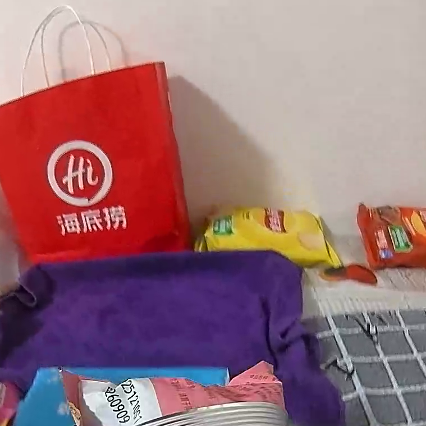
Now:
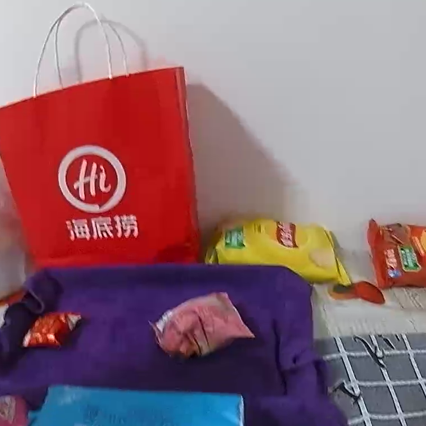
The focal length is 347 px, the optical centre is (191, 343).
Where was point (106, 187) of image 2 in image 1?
[94, 180]
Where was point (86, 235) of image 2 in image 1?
[76, 229]
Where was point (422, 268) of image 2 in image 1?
[414, 248]
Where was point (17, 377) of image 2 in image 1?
[9, 365]
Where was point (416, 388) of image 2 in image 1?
[412, 363]
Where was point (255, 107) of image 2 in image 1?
[237, 97]
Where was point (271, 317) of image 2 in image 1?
[261, 298]
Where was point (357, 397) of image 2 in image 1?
[350, 373]
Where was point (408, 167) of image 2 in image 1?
[394, 149]
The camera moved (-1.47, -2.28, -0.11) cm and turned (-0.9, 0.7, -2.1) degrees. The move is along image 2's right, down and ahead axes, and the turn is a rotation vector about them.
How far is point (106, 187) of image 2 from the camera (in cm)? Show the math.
Same point in image 1: (94, 180)
Lens distortion: too large to triangulate
Depth by eye ≈ 36.1 cm
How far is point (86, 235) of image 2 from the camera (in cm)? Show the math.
Same point in image 1: (76, 229)
Lens distortion: too large to triangulate
Depth by eye ≈ 40.9 cm
